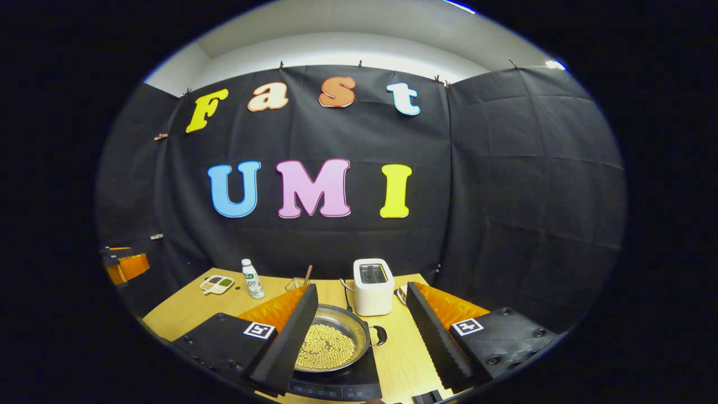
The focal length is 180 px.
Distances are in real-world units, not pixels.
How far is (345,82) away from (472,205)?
1116 millimetres

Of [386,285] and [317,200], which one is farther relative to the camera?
[317,200]

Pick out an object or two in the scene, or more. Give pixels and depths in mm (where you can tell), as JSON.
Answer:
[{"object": "bottle", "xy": [253, 279], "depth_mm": 573}, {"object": "counter", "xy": [404, 359]}, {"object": "glossy black induction cooktop", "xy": [342, 385]}, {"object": "pot", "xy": [331, 343]}, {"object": "table", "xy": [185, 314]}, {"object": "toaster", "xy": [372, 286], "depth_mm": 498}]

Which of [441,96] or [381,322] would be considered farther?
[441,96]

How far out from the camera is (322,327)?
39.4cm

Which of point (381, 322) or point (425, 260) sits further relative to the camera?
point (425, 260)

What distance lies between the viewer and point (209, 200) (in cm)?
77.6

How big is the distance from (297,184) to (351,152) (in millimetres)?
348

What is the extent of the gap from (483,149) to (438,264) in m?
0.846

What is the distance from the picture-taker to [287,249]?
911 mm

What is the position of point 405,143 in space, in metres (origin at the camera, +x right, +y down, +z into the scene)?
(0.266, -0.413, 0.967)

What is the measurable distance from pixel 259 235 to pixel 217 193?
1.237 feet

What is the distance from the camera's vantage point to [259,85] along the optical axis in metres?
0.745

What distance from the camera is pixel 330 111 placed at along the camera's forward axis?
2.864 ft

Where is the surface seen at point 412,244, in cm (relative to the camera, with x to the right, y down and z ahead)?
(30.9, 25.7, 100.9)

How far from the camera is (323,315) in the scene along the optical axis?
42.1 cm

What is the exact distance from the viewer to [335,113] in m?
0.881

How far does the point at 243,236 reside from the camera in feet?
2.795
